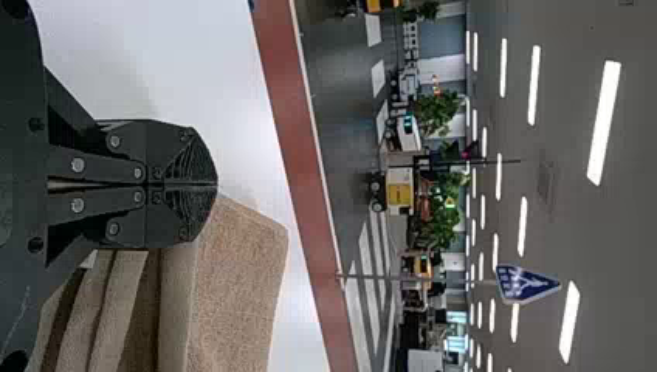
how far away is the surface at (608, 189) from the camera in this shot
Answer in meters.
3.33 metres.
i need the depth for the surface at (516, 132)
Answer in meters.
6.68 metres.
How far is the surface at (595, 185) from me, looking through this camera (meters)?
3.56 metres.
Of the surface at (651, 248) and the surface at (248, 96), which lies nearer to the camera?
The surface at (248, 96).
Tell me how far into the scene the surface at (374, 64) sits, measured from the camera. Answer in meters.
6.63 metres.
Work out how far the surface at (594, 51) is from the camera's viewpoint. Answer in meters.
3.53 metres.
